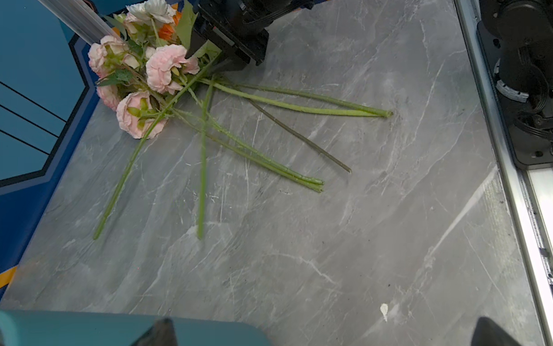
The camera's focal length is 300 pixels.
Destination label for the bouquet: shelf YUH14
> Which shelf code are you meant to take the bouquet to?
Shelf YUH14
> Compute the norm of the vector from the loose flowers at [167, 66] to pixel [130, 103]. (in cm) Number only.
9.3
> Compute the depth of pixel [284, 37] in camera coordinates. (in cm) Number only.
52.6
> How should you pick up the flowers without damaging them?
Grip them gently by the stems and avoid squeezing the petals.
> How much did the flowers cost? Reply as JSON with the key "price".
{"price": "can't tell from the photo"}
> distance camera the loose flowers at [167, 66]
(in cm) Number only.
49.5
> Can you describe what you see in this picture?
A bunch of pink, white and orange flowers with long green stems lies on a grey marbled surface, with a black device beside it and blue and teal objects around the edges.
